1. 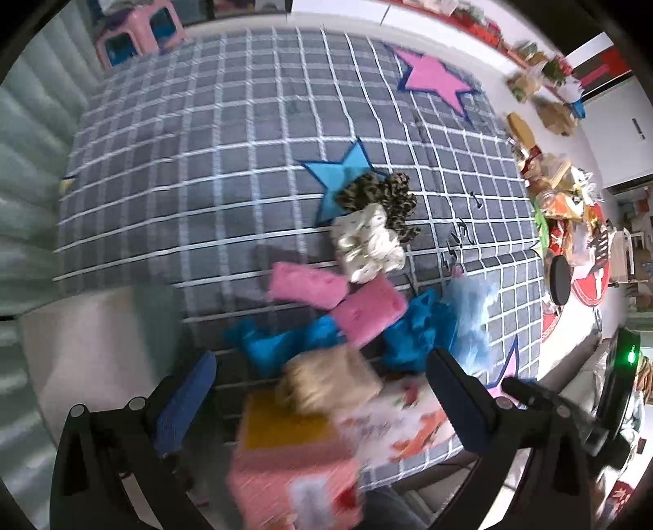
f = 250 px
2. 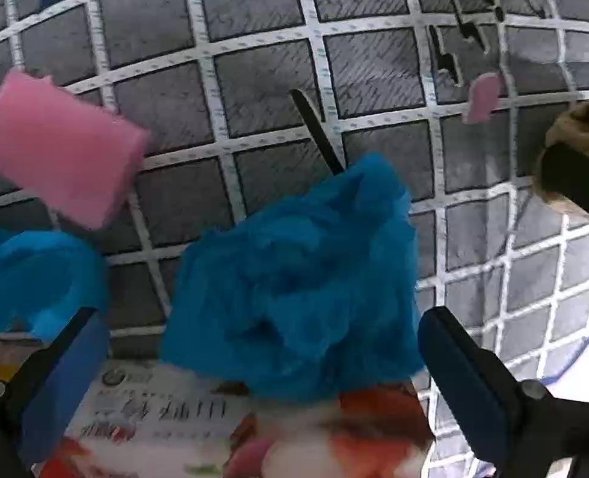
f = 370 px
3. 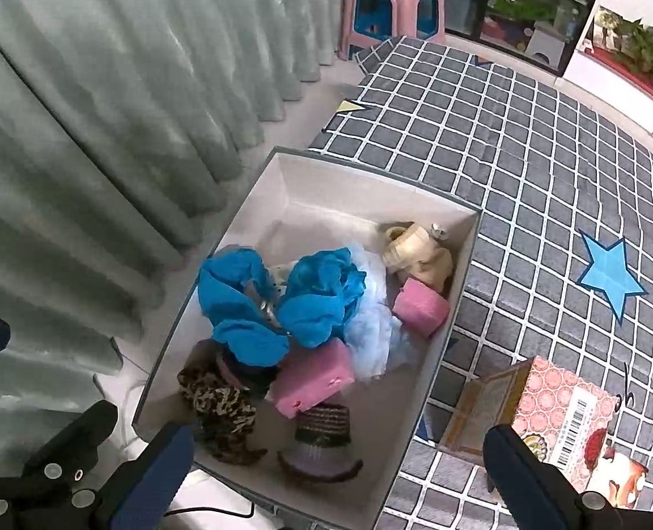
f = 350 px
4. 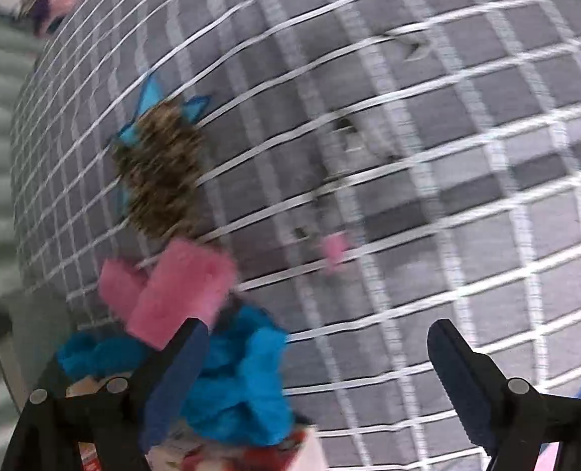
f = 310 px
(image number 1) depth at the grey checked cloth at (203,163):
24.3 centimeters.
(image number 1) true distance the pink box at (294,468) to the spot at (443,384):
8.5 centimeters.
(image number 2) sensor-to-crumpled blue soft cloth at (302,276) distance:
12.4 centimeters.
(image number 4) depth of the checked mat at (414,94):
13.8 centimeters.
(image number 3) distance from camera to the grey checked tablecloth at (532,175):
40.6 centimeters.
